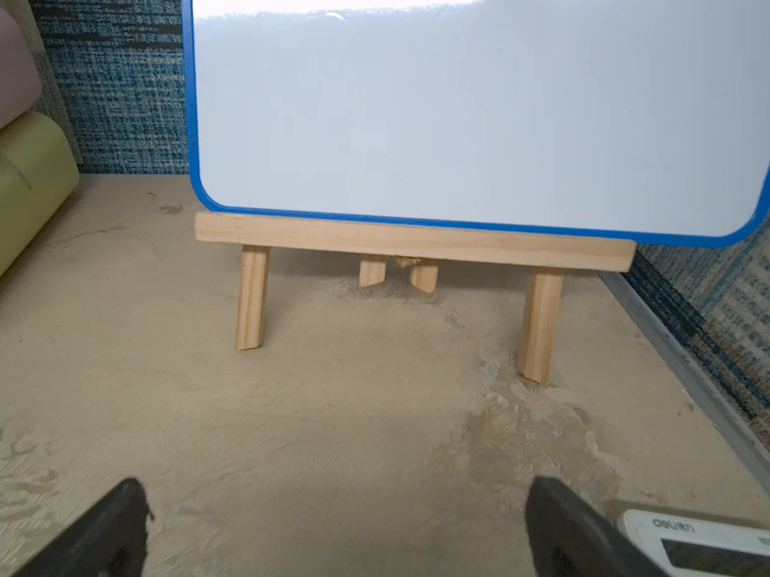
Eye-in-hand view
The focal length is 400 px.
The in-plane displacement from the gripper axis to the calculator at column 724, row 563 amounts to 165 mm right and 91 mm down.
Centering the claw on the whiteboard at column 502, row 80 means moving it 78 mm right and 82 mm up.
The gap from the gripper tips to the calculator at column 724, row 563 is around 192 mm.
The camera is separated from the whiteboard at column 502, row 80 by 195 mm.
